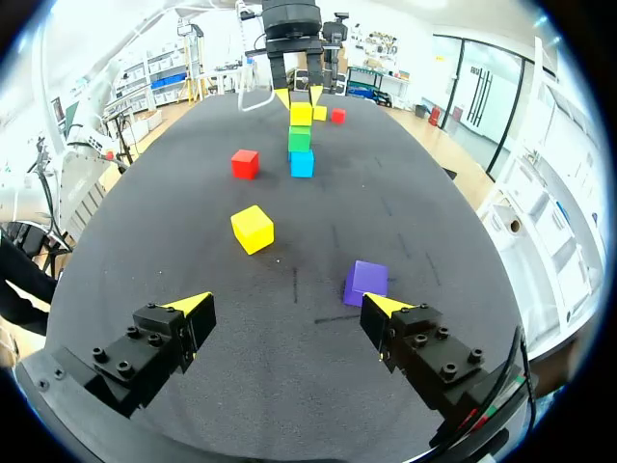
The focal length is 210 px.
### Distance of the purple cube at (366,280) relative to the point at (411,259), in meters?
0.086 m

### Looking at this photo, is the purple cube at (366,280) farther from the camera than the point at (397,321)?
yep

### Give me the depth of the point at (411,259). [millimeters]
198 mm

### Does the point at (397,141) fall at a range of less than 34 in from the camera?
yep

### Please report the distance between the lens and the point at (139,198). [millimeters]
249 mm

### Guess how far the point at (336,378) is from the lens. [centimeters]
12.3 cm

